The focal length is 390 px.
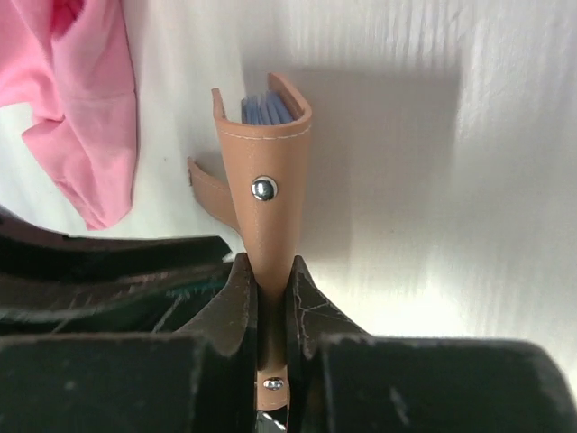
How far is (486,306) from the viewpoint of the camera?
0.15m

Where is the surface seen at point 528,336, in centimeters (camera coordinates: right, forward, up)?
(8.6, 14.1, -4.3)

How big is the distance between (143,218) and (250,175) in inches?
8.62

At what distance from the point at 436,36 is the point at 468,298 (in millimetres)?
94

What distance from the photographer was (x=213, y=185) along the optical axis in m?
0.20

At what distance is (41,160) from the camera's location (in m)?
0.29

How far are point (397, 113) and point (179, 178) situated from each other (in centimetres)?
14.9

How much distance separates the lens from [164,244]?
200 millimetres

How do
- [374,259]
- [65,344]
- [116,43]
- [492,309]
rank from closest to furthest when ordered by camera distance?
1. [65,344]
2. [492,309]
3. [374,259]
4. [116,43]

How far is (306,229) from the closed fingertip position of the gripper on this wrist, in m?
0.04

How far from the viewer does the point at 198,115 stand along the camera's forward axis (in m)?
0.20

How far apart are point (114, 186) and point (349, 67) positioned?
21.9 centimetres

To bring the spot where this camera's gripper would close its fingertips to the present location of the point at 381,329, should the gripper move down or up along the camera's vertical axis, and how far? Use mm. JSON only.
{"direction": "down", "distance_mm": 36}

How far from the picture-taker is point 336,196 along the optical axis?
169 millimetres

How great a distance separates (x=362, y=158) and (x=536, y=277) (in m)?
0.07

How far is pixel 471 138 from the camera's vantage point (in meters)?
0.13

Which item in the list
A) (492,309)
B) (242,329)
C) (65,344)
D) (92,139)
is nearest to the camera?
(65,344)

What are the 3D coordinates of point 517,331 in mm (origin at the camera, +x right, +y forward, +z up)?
(83, 143, -42)

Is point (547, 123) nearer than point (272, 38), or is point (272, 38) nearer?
point (547, 123)

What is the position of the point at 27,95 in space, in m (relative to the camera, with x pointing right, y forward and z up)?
(-0.191, 0.278, 0.089)

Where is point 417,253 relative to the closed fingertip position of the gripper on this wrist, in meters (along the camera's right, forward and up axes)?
(0.057, 0.006, 0.003)

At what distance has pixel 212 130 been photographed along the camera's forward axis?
0.20 meters

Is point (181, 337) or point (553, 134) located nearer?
point (181, 337)

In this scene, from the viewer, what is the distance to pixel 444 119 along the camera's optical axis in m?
0.13

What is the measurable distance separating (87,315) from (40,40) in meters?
0.14

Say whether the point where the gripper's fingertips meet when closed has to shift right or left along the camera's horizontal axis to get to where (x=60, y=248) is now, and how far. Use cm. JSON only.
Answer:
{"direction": "left", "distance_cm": 9.9}

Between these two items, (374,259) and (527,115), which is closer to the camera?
(527,115)
